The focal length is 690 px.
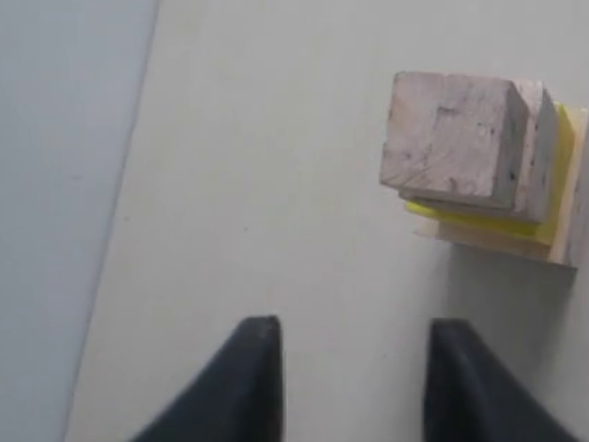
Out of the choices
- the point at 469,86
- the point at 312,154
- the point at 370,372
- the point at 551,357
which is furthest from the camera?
the point at 312,154

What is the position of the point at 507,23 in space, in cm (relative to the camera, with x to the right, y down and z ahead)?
(13.8, -12.8, 43.6)

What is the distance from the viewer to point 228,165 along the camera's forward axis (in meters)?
0.529

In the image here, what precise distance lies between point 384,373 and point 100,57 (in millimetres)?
311

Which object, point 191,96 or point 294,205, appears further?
point 191,96

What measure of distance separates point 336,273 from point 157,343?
6.21 inches

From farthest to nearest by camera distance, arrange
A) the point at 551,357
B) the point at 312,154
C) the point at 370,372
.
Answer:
the point at 312,154, the point at 370,372, the point at 551,357

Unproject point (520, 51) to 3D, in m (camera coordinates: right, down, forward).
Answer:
(0.145, -0.108, 0.431)

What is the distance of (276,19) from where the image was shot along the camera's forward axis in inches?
20.46

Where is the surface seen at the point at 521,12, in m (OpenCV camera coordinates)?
(0.146, -0.135, 0.433)

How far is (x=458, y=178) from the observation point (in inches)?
8.40

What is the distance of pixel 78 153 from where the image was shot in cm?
53.2

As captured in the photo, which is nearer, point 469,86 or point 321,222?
point 469,86

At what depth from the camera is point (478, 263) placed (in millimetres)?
433

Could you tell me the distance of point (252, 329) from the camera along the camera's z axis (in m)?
0.112

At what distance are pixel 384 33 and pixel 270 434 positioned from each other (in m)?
0.409

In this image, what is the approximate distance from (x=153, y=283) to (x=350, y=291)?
16.6 cm

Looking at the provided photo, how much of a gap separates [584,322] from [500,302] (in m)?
0.049

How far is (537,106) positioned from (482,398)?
0.179m

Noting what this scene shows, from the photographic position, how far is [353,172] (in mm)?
479

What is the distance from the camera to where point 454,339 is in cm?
10.6

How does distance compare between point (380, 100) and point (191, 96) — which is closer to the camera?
point (380, 100)

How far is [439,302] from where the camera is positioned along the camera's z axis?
0.443 m
